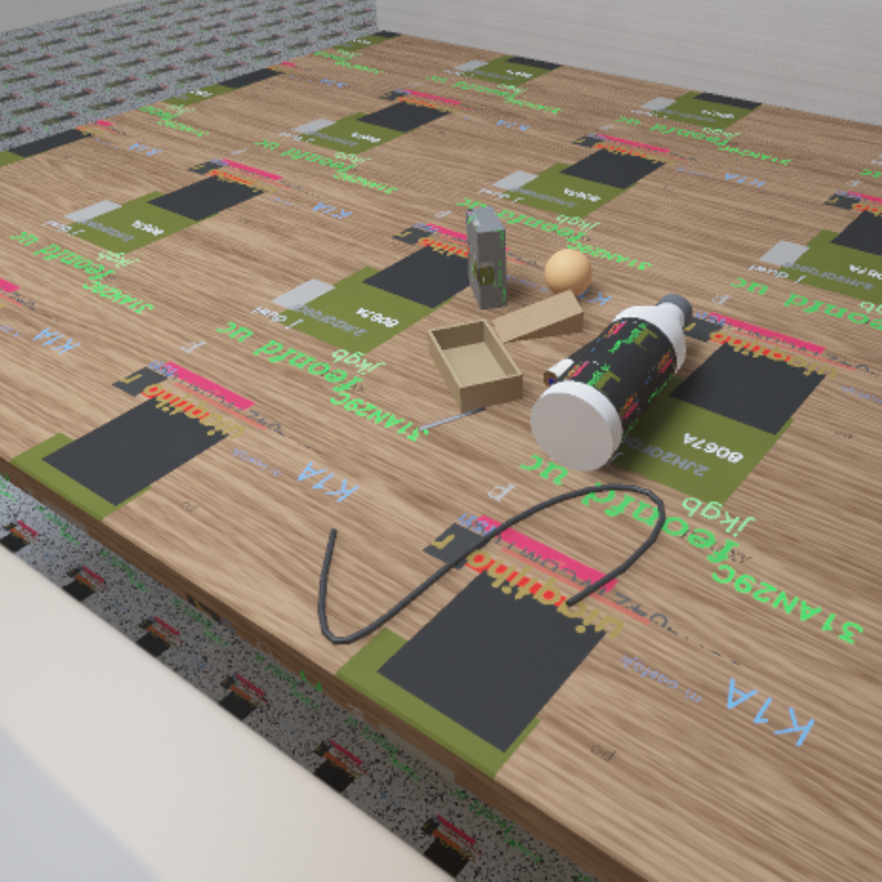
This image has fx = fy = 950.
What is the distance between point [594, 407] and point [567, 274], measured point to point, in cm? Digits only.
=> 23.9
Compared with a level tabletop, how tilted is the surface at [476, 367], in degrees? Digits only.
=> 0
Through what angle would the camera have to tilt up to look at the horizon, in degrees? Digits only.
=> 37
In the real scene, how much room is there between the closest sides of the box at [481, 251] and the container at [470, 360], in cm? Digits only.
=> 5.4
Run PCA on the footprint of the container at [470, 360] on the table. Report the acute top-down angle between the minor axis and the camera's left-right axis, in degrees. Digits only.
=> 13
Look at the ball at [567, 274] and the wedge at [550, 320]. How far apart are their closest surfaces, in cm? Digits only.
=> 0.6
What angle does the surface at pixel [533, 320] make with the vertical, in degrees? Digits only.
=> 75
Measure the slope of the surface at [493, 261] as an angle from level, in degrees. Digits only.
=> 90
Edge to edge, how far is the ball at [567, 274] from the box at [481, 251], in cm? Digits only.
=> 3.6
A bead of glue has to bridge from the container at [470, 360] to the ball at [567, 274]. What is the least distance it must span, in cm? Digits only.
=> 8.6
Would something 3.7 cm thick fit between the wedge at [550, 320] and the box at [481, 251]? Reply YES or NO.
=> NO.
